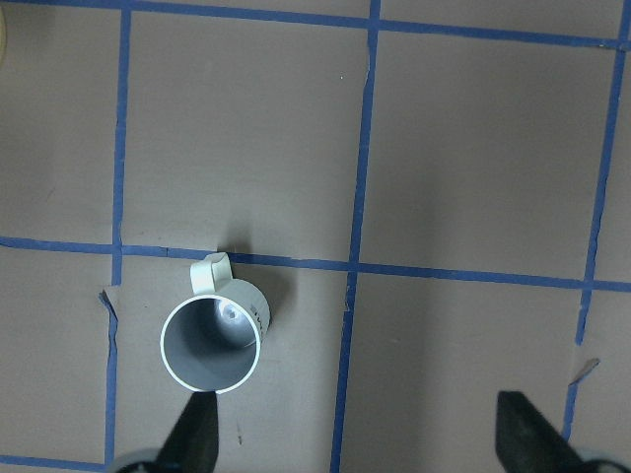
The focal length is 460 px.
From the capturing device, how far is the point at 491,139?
1.486 feet

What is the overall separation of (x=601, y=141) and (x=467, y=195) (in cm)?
14.2

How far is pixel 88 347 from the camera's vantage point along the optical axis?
0.476 m

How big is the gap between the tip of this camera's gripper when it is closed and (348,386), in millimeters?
335

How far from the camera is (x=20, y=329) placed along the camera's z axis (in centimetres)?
47.4

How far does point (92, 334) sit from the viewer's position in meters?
0.475

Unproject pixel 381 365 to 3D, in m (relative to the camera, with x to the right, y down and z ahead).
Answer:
(0.066, 0.132, 0.477)

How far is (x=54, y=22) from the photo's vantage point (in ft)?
1.456

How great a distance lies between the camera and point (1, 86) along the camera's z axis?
45.0cm

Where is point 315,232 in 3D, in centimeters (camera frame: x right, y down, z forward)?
(-0.3, -0.6, 46.4)

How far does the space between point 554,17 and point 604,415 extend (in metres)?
0.411

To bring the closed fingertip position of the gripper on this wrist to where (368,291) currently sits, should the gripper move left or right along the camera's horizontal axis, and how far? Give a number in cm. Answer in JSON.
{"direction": "right", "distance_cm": 3.9}

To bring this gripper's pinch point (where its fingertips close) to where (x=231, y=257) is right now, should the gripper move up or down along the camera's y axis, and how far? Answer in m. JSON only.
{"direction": "up", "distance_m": 0.038}

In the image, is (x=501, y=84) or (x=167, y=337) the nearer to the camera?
(x=167, y=337)

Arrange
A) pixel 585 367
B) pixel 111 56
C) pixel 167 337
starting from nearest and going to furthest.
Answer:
pixel 167 337, pixel 111 56, pixel 585 367

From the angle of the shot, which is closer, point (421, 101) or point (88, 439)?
point (421, 101)

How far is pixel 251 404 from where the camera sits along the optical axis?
482 mm

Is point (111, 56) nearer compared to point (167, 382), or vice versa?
point (111, 56)

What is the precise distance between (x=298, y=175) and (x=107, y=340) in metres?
0.261

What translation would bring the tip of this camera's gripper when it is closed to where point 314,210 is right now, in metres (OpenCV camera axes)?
(-0.017, -0.086, 0.301)

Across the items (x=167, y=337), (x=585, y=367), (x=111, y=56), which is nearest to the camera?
(x=167, y=337)

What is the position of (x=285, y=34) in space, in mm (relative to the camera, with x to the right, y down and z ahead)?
(-32, -198, 444)

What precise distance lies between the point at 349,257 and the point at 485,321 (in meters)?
0.156

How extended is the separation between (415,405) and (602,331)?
0.683 feet

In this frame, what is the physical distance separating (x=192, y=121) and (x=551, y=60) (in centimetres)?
35.7

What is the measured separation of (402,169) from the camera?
0.457m

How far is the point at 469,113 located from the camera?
0.451 metres
